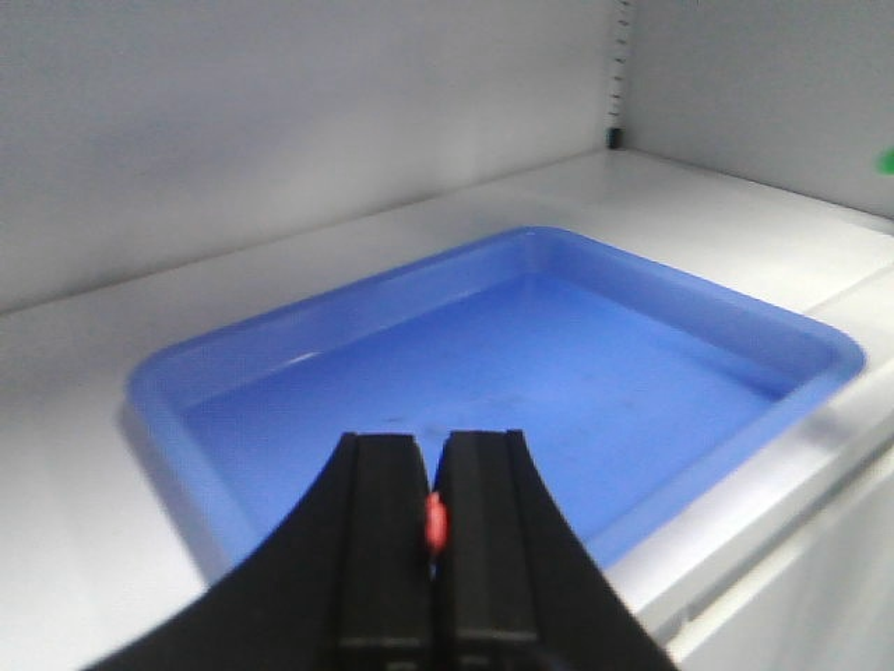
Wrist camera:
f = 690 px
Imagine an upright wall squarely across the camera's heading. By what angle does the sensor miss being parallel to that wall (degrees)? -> 31
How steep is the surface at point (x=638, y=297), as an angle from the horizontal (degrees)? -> 72
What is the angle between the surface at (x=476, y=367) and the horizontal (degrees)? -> 1
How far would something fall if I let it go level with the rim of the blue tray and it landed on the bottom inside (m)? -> 0.030
